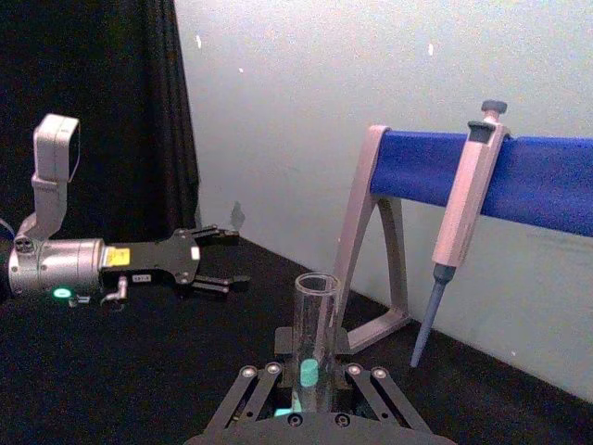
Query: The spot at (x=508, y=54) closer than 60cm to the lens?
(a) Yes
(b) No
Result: (a) Yes
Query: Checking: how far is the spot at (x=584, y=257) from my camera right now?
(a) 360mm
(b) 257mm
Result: (a) 360mm
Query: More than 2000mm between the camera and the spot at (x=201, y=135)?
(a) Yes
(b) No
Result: (b) No
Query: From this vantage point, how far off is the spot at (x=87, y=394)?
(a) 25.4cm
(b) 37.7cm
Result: (b) 37.7cm
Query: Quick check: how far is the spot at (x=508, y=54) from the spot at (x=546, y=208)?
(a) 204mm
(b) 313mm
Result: (a) 204mm
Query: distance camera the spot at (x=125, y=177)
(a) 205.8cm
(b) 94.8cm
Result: (b) 94.8cm
